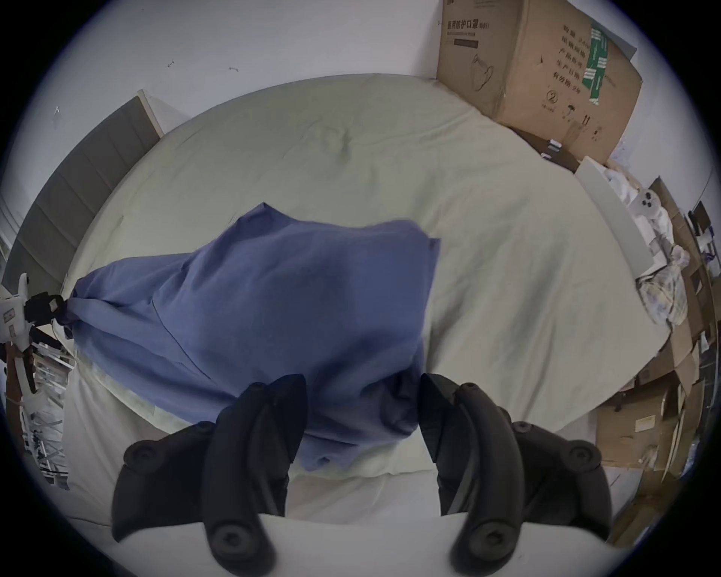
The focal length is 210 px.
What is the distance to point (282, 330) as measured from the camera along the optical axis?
176 mm

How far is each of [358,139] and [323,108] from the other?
0.208 metres

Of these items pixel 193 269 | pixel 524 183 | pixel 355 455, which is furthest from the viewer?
pixel 524 183

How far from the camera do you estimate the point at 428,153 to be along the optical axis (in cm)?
25.1

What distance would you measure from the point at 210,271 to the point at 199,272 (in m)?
0.015

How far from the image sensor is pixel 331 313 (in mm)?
177

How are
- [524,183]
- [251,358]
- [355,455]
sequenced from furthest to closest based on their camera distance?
1. [524,183]
2. [251,358]
3. [355,455]

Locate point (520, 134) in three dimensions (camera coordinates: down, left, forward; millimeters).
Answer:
(-388, -402, 338)

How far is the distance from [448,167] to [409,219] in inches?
4.82

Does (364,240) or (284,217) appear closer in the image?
(364,240)

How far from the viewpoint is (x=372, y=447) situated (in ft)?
0.473

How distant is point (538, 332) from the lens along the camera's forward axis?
5.61 inches

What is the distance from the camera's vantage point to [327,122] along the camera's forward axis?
309mm

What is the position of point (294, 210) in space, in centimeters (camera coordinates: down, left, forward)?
(-8.2, 6.8, 20.6)

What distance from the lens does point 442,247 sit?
181 millimetres

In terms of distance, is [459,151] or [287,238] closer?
[287,238]

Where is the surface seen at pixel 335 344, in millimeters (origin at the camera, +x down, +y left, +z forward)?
(45, 20, 169)

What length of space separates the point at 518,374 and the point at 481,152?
32.6 centimetres

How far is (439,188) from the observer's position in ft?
0.710

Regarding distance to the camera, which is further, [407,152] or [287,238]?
[407,152]

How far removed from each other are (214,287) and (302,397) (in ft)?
0.488

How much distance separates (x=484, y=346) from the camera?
142mm

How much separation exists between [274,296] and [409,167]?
0.217 meters
